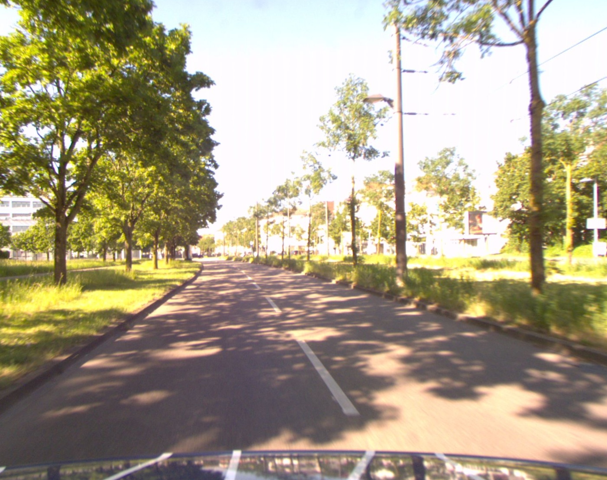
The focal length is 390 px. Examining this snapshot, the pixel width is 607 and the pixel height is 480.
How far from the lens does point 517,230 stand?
47.9m

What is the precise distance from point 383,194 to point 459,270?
639 inches

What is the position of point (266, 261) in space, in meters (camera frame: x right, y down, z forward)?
(-4.36, 2.41, 43.15)

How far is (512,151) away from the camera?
44.6m

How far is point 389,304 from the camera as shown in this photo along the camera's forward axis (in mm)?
11457

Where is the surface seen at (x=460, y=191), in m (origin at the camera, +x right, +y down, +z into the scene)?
(9.71, -3.05, 27.55)

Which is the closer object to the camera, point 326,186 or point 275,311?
point 275,311

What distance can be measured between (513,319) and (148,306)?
8464mm

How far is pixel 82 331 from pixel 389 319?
6.48 m

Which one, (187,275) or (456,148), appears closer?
(187,275)

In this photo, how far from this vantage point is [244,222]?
65695 mm

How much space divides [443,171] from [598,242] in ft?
50.0

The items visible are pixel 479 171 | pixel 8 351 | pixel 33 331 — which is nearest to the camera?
pixel 8 351

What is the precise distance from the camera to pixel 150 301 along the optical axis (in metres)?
11.1

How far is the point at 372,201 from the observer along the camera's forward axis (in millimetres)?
40861

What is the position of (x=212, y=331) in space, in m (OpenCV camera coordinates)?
(-1.92, 1.90, 7.96)

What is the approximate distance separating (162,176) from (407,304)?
14.5 meters

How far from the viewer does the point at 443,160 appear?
28.4 metres

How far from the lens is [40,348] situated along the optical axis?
18.3 feet

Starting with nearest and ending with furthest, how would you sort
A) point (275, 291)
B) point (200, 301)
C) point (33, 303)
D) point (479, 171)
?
point (33, 303) < point (200, 301) < point (275, 291) < point (479, 171)

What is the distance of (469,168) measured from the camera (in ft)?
91.4

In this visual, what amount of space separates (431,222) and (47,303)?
61372 mm

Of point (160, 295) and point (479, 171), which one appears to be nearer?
point (160, 295)
